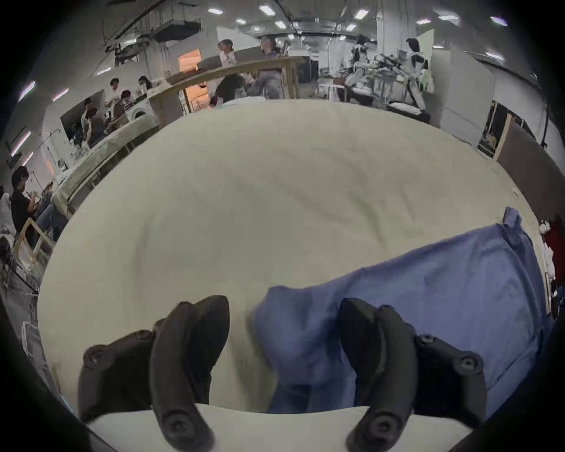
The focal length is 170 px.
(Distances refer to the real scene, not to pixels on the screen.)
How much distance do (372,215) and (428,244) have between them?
76 millimetres

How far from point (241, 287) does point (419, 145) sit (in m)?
0.505

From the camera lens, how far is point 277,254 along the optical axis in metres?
0.149

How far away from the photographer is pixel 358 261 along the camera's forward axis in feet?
0.455

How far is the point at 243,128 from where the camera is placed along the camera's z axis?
0.375m

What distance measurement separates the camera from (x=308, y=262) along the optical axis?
14.3 cm

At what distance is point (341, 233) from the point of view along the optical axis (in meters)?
0.159

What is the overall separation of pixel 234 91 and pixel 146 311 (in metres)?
2.566

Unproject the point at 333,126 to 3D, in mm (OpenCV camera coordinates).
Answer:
(123, -242, 350)

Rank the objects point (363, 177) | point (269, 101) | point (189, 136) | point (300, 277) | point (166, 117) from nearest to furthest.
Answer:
point (300, 277) → point (363, 177) → point (189, 136) → point (269, 101) → point (166, 117)

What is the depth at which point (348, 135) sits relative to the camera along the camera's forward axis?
314 mm

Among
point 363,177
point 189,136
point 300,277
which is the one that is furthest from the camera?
point 189,136

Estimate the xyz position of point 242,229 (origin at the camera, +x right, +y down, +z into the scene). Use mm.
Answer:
(-42, 3, 169)

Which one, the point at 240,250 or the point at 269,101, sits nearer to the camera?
the point at 240,250

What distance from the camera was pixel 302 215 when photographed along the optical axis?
6.93 inches

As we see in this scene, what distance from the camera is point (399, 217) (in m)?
0.167

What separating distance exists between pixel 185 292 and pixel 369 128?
1.650 ft

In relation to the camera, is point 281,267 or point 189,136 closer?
point 281,267

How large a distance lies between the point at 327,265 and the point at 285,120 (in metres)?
0.405

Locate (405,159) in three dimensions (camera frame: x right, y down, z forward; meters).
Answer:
(0.240, -0.132, 0.254)

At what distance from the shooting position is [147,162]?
0.334m

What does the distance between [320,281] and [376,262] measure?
0.056 m

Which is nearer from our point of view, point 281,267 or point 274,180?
point 281,267
